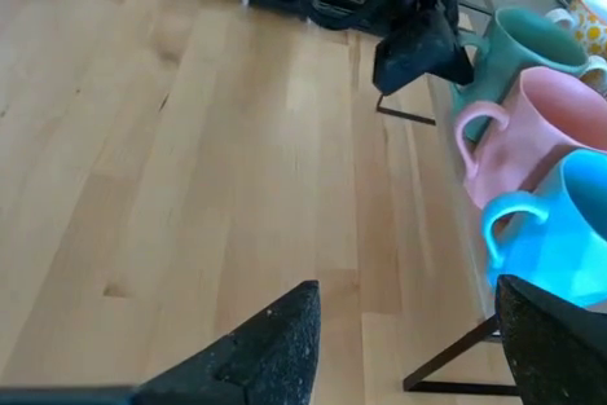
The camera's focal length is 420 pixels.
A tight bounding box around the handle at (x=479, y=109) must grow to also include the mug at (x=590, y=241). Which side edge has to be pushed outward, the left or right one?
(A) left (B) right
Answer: B
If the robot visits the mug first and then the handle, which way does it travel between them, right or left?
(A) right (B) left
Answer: B
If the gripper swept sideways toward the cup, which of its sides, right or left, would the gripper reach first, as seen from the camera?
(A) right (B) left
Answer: B
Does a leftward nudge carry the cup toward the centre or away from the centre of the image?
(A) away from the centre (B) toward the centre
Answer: B
